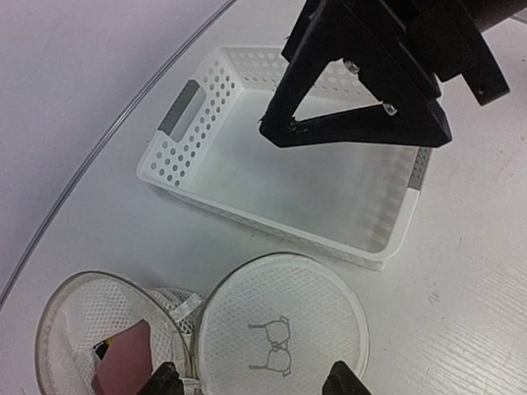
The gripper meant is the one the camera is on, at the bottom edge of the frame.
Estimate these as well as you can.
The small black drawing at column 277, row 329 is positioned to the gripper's right.
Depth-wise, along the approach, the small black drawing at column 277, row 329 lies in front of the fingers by 15.1 cm.
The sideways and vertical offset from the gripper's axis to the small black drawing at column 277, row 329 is 1.9 cm to the right and 13.5 cm down.
